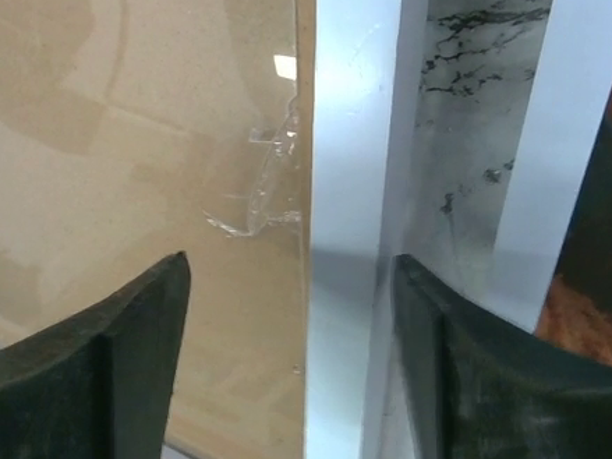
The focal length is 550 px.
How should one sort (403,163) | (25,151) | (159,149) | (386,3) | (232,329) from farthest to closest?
1. (25,151)
2. (232,329)
3. (159,149)
4. (403,163)
5. (386,3)

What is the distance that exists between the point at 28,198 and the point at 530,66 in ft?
0.727

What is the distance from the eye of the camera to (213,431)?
24.7cm

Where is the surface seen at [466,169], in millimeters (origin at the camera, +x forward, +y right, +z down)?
(162, 48, -18)

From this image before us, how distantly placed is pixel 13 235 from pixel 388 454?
20.6 centimetres

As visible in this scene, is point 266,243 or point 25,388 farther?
point 266,243

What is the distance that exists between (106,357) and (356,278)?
75 mm

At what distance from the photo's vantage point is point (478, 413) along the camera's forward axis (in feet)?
0.238

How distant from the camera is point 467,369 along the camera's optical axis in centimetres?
7.8

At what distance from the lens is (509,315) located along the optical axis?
0.154 meters

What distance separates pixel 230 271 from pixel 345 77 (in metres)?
0.095

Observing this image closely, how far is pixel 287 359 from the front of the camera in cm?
20.3

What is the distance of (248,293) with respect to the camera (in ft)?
0.650

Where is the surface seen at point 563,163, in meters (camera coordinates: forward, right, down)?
(0.125, 0.060, -0.015)

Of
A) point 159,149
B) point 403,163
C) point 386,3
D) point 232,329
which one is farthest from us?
point 232,329

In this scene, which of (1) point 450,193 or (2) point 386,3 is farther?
(1) point 450,193

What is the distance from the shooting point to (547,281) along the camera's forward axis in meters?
0.143

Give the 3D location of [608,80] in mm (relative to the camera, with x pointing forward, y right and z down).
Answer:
(110, 63, -31)

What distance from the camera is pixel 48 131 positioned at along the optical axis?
0.726 ft

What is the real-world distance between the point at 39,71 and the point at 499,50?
0.555 feet

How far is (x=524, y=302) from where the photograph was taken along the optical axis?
149mm

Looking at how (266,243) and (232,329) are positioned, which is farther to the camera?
(232,329)

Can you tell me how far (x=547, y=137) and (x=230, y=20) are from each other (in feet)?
0.300
